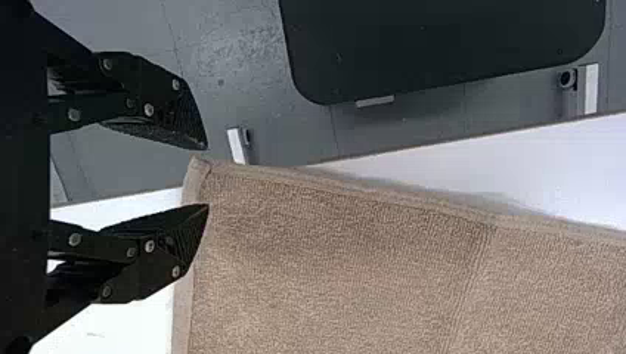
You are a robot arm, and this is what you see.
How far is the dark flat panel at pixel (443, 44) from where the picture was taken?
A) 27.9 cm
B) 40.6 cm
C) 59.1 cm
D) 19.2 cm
C) 59.1 cm
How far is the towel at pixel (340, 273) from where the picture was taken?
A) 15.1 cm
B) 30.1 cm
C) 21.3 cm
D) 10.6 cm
C) 21.3 cm
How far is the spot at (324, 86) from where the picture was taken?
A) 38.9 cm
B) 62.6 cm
B) 62.6 cm
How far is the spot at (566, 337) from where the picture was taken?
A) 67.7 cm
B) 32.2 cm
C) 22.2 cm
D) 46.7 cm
C) 22.2 cm
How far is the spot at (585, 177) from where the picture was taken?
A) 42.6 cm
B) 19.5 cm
B) 19.5 cm
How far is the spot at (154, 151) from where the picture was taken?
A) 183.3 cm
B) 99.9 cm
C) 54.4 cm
B) 99.9 cm
